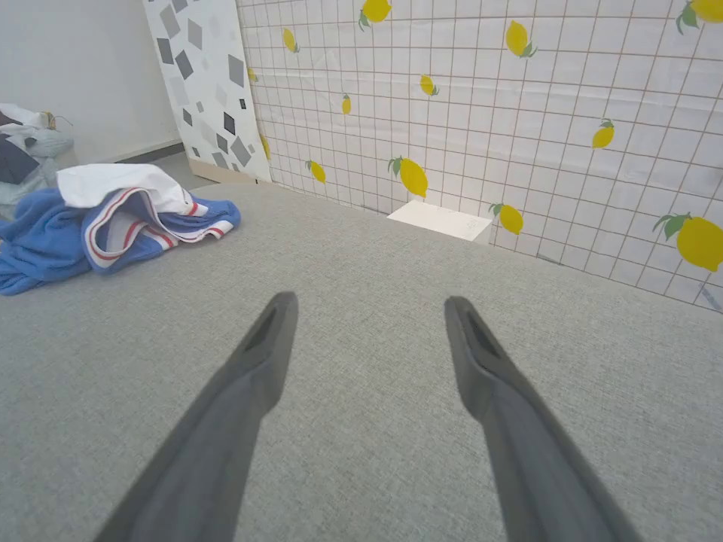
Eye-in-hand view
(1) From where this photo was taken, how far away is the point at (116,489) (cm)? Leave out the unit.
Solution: 17.3
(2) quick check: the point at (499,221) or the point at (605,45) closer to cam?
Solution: point at (605,45)
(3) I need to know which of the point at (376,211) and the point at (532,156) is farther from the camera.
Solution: point at (376,211)
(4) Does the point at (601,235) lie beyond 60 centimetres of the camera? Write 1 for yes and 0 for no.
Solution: 1
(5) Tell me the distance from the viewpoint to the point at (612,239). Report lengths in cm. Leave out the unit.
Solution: 70.9
